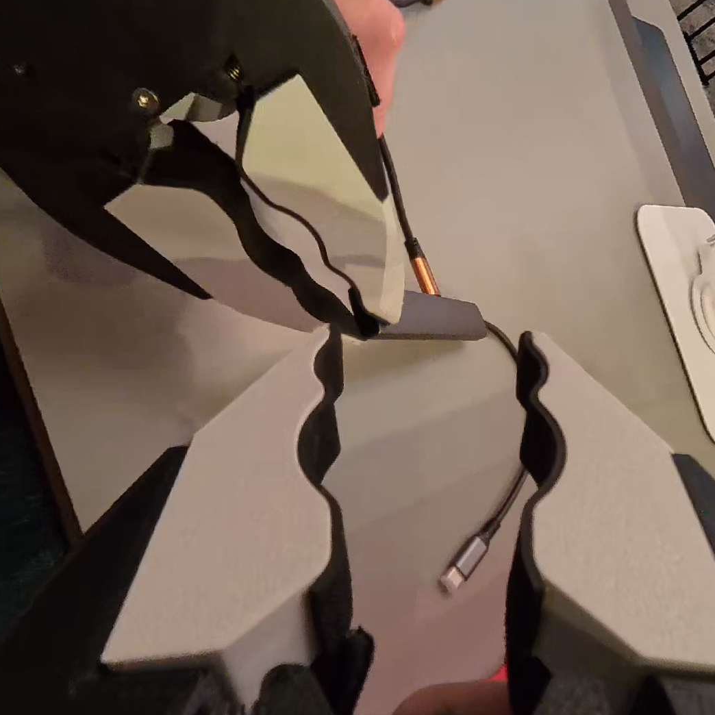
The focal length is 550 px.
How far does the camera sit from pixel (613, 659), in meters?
approximately 0.058 meters
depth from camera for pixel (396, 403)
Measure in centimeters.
approximately 27.4 centimeters
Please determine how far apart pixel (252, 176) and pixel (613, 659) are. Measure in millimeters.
approximately 139 millimeters
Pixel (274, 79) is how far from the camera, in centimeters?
approximately 13.9 centimeters
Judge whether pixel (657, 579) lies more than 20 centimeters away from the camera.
no
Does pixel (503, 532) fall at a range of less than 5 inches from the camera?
no
